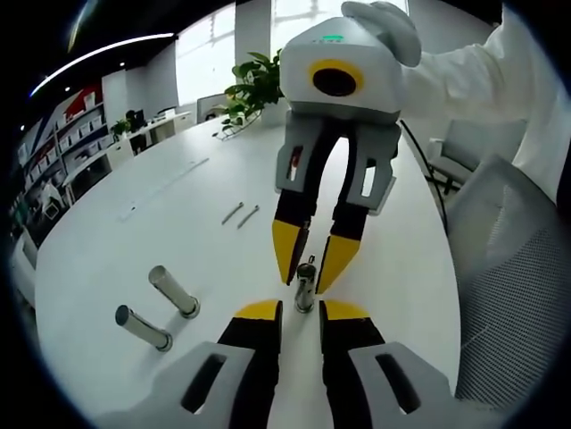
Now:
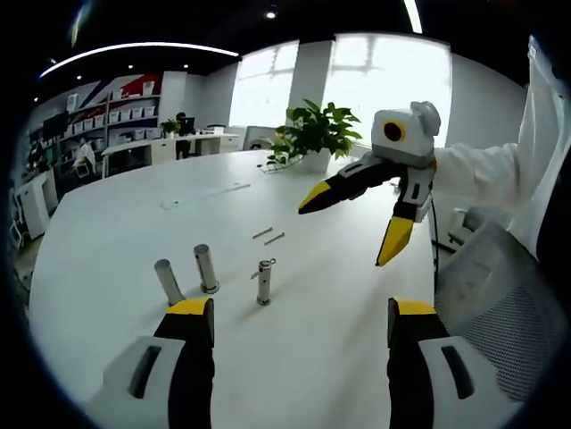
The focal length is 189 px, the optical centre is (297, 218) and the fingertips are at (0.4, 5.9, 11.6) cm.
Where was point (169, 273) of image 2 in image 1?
[133, 319]
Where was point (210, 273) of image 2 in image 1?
[180, 295]
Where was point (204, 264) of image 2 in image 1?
[168, 288]
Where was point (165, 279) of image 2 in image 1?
[132, 328]
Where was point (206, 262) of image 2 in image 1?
[169, 285]
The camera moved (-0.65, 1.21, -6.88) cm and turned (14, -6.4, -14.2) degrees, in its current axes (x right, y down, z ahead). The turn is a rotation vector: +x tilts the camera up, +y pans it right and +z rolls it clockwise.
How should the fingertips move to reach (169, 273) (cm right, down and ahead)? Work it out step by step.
Same point in image 1: (133, 319)
Lens distortion: too large to triangulate
Depth by eye ~ 15.7 cm
Right of the camera ~ -13.4 cm
Down from the camera ~ 5.8 cm
Offset = (right, down, depth) - fingertips = (-13.4, 5.8, 15.7) - (0.4, 5.9, 11.6) = (-13.8, -0.1, 4.1) cm
If I closed now, would that point be between the fingertips? no
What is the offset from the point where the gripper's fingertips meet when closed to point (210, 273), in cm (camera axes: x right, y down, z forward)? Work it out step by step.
Same point in image 1: (180, 295)
Lens distortion: noticeable, but triangulation still works here
Corrected for the turn = (180, 295) rotated by (-14, 6.4, 14.2) degrees = (175, 315)
Shift in y = 315 - 273 = 42 px
Pixels from centre = 315 - 218 = 97 px
Depth = (focal length * move down - pixels from centre * move ahead) / shift = (189 * 1.21 - 97 * (-6.88)) / 42 = (228.69 - (-667.36)) / 42 = 896.05 / 42 = 21.3 cm
Right of the camera ~ -11.1 cm
Down from the camera ~ 7.0 cm
Offset = (right, down, depth) - fingertips = (-11.1, 7.0, 21.3) - (0.4, 5.9, 11.6) = (-11.5, 1.1, 9.7) cm
If I closed now, would that point be between the fingertips? no
